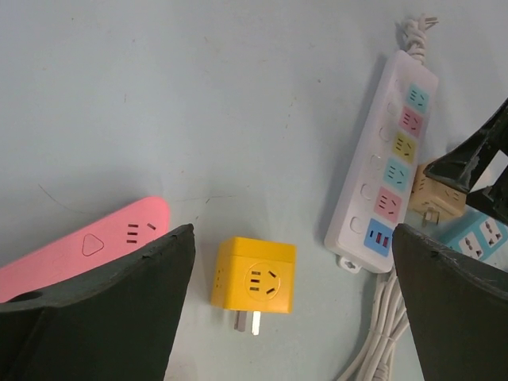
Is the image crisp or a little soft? A little soft
Say the depth of the yellow cube adapter located at (255, 278). Answer in m. 0.282 m
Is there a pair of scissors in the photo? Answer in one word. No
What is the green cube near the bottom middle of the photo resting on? It's yellow, on a grey surface.
For alignment with the point located at (76, 250), what lateral step should the arm take, in m? 0.160 m left
